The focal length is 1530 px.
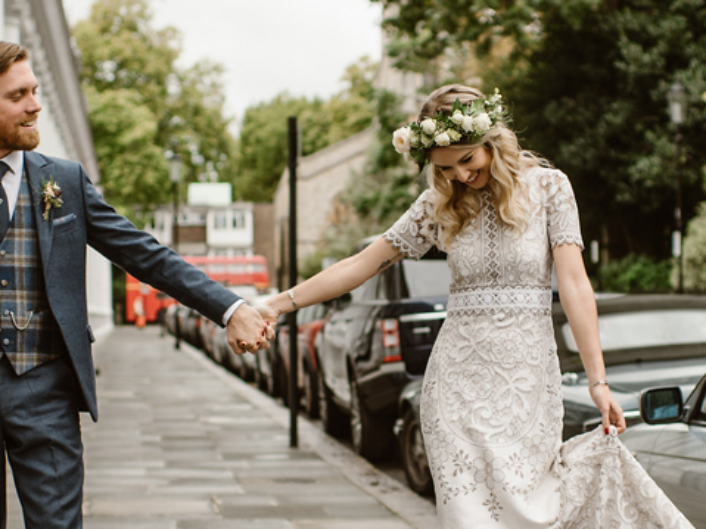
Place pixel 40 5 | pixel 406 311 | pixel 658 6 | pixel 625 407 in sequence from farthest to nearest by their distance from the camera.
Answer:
pixel 658 6
pixel 40 5
pixel 406 311
pixel 625 407

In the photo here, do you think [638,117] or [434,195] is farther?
[638,117]

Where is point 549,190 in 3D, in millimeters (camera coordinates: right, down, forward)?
(575, -216, 4479)

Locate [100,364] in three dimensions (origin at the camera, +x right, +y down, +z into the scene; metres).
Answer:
(-5.09, 2.04, 31.23)

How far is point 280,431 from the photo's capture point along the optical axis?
1607 cm

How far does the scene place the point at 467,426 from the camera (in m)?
4.37

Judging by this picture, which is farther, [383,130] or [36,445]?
[383,130]

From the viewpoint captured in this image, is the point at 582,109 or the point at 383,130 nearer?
the point at 582,109

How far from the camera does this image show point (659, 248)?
115 ft

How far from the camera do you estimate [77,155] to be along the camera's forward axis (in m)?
40.0

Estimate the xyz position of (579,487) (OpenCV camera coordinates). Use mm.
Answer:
(646, 634, 4315)

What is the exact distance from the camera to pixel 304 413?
1846cm

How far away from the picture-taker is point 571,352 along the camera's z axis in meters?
9.27

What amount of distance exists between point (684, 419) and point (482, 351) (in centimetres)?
158

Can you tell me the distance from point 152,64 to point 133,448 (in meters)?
59.3

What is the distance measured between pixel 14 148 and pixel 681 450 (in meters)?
2.68

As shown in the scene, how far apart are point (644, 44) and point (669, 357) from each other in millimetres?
23467

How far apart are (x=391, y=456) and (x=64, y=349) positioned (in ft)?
31.5

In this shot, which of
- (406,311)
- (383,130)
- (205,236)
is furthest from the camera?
(205,236)

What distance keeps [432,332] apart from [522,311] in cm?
749

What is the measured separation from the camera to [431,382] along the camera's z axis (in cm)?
451

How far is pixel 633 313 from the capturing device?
371 inches

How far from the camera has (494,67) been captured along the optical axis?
39216mm
